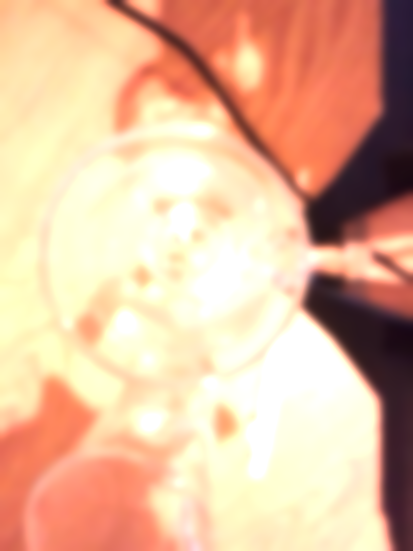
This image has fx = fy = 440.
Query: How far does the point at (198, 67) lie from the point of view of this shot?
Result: Around 0.220m.
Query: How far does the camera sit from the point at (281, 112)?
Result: Close to 0.220m.
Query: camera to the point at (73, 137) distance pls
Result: Maybe 0.235m.
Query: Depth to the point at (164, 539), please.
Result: Approximately 0.177m.
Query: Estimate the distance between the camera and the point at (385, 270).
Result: About 0.228m from the camera.
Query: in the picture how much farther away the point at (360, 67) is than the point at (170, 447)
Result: The point at (360, 67) is 0.058m farther back.
